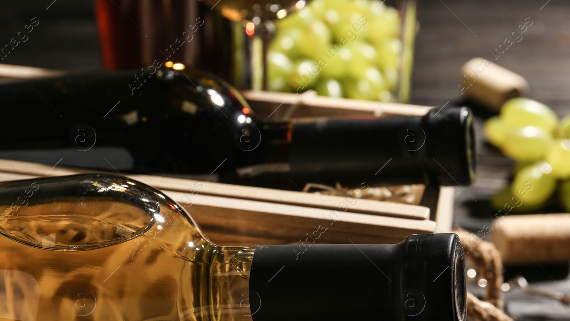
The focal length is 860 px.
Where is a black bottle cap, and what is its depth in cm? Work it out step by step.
Pixel: (359, 289)
Opposite edges: (251, 293), (464, 287)
Size in the image = √((464 - 251)² + (293 - 287)²) = 213 px
Physical size ≈ 6.0 cm
Distance = focal length × physical size / size in the image = 860 × 6.0 / 213 = 24.2 cm
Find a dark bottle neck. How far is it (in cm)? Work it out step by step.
Pixel: (367, 151)
Opposite edges: (246, 157), (473, 147)
Size in the image = √((473 - 246)² + (157 - 147)²) = 227 px
Physical size ≈ 7.9 cm
Distance = focal length × physical size / size in the image = 860 × 7.9 / 227 = 29.9 cm
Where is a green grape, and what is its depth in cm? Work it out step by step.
Pixel: (528, 114)
Opposite edges: (500, 107), (557, 120)
Size in the image = √((557 - 500)² + (120 - 107)²) = 58 px
Physical size ≈ 3.1 cm
Distance = focal length × physical size / size in the image = 860 × 3.1 / 58 = 46.0 cm
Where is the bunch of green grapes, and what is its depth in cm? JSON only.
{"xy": [554, 155], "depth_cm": 42.2}
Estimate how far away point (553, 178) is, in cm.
42.2
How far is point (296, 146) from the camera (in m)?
0.301
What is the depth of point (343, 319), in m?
0.240
